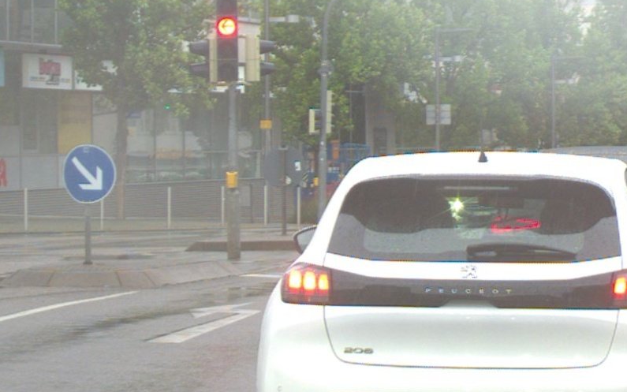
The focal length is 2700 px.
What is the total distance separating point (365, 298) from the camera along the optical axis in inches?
395

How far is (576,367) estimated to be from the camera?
32.4ft

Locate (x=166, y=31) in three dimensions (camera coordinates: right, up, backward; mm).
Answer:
(-3724, 4145, -68613)

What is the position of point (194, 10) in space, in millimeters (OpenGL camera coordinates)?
(-3041, 4702, -68851)

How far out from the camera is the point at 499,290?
388 inches

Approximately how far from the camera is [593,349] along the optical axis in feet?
32.5

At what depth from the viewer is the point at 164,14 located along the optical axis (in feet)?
226

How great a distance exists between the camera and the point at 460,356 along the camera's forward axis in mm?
9920

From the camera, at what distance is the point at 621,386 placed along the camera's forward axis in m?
9.84

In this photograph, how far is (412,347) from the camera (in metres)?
9.94

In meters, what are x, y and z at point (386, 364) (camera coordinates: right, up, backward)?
(0.27, -0.62, -9.99)

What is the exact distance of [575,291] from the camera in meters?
9.79
